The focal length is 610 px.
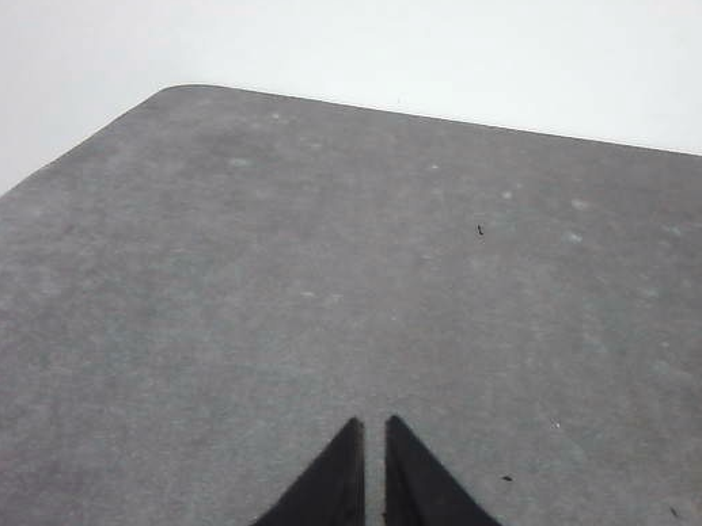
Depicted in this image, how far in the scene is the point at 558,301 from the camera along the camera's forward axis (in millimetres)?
402

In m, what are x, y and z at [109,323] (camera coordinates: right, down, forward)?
(-0.130, 0.033, 0.338)

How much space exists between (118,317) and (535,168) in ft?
1.417

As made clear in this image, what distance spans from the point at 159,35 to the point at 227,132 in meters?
0.182

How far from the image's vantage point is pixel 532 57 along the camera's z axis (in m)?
0.683

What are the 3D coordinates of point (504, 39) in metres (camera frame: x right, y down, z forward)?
(0.167, -0.243, 0.677)

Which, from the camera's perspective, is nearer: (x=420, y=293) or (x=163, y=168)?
(x=420, y=293)

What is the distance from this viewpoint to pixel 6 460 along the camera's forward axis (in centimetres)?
25.5

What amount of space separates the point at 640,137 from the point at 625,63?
90 mm

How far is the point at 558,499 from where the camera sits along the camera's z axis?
0.857ft

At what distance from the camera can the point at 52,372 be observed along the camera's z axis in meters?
0.301

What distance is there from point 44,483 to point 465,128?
0.576 metres

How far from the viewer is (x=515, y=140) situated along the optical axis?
0.685 meters

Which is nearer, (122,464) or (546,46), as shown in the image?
(122,464)

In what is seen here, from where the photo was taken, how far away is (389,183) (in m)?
0.545

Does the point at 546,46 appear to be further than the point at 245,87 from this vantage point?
No

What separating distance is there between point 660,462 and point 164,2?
655 millimetres

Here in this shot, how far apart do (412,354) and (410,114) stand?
45.2 centimetres

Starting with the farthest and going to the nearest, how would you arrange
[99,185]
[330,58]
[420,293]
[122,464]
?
[330,58]
[99,185]
[420,293]
[122,464]

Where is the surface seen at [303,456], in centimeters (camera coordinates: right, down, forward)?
(-2.1, 8.5, 26.9)

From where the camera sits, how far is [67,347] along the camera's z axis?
318mm

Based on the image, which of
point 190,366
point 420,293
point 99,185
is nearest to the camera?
point 190,366

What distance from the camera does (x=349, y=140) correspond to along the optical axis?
0.630 metres
